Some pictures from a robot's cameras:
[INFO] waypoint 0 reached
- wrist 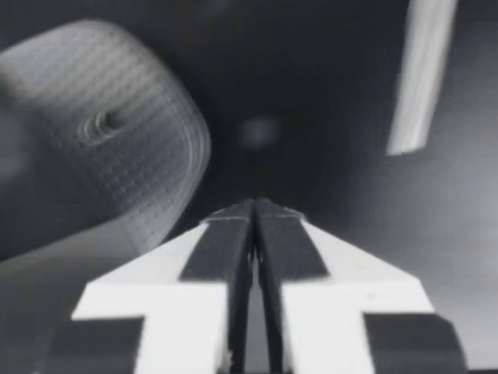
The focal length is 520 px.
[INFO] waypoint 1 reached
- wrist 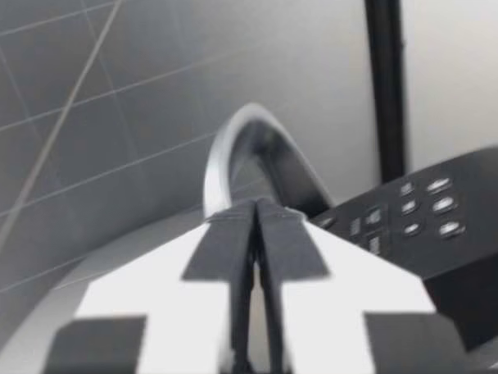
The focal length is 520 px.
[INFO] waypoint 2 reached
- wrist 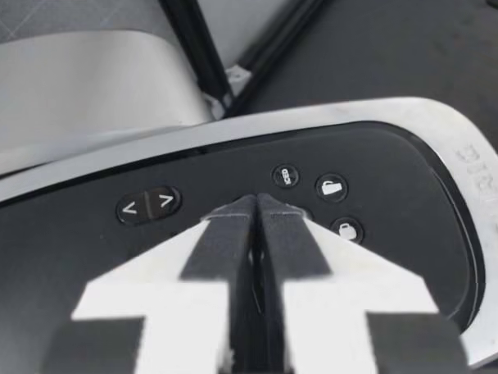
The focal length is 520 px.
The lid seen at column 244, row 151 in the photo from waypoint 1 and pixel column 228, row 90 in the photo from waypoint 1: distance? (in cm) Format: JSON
{"result_cm": 14.5}
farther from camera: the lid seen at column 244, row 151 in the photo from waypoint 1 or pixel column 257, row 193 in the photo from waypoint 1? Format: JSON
{"result": "pixel column 257, row 193 in the photo from waypoint 1"}
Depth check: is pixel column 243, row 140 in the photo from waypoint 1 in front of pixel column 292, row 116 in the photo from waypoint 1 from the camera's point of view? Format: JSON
{"result": true}
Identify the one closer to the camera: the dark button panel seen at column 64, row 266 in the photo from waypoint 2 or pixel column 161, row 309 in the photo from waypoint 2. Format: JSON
{"result": "pixel column 161, row 309 in the photo from waypoint 2"}
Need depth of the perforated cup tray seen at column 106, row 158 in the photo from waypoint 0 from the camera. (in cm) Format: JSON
{"result_cm": 39.3}
